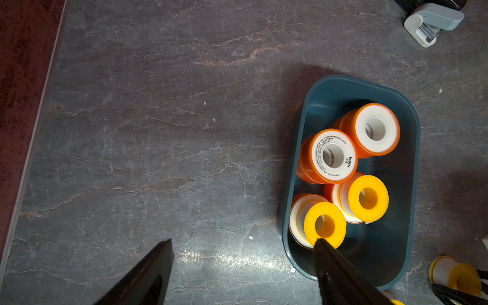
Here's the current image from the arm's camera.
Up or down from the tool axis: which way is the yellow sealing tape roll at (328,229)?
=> down
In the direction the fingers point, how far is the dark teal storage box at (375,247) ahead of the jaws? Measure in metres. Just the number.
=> 0.101
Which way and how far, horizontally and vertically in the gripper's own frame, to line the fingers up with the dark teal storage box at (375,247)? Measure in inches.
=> right: 7.6 / down: 5.6
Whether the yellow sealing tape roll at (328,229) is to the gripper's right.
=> Yes
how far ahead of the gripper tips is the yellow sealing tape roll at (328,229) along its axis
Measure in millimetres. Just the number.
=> 98
